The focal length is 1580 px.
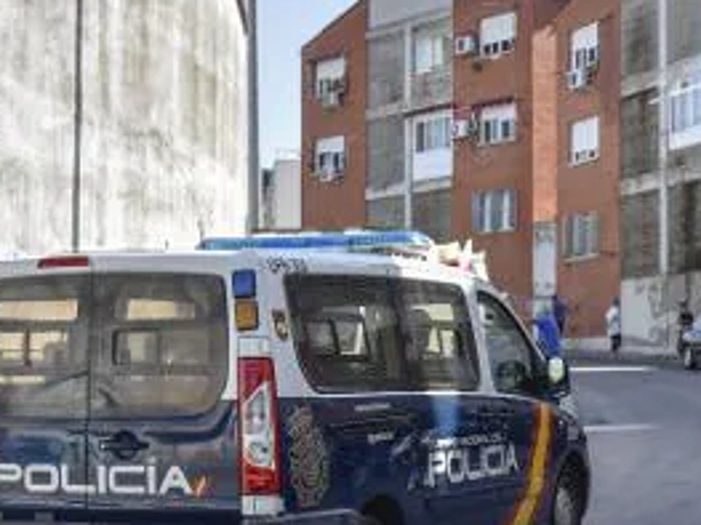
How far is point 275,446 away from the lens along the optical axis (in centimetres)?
675

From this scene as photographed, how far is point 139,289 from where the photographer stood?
23.1 feet

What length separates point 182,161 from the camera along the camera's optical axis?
24.2 m

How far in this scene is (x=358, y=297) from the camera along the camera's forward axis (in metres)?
7.65

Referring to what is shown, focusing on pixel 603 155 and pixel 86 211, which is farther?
pixel 603 155

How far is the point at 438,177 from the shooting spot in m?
60.2

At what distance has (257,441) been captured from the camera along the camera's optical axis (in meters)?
6.73

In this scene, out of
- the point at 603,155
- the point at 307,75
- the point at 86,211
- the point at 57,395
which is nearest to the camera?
the point at 57,395

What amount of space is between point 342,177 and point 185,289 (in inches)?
2274

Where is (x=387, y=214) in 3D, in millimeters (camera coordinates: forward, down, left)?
(62398, -1891, -1485)

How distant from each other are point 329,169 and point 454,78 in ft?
26.8

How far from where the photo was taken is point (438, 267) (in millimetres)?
8644

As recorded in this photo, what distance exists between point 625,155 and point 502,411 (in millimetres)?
42136

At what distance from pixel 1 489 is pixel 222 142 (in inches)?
794

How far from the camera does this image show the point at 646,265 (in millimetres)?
48711

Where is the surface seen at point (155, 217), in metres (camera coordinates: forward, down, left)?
(22.85, -0.65, 2.78)

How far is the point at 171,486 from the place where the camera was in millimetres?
6840

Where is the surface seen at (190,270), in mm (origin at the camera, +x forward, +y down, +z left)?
(6969, 36, 697)

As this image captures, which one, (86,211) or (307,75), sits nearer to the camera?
(86,211)

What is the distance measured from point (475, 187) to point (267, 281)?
52.0m

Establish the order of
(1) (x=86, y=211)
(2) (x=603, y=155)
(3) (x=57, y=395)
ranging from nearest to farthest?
1. (3) (x=57, y=395)
2. (1) (x=86, y=211)
3. (2) (x=603, y=155)

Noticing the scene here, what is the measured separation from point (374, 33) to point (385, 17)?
2.95ft

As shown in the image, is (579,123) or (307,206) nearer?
(579,123)
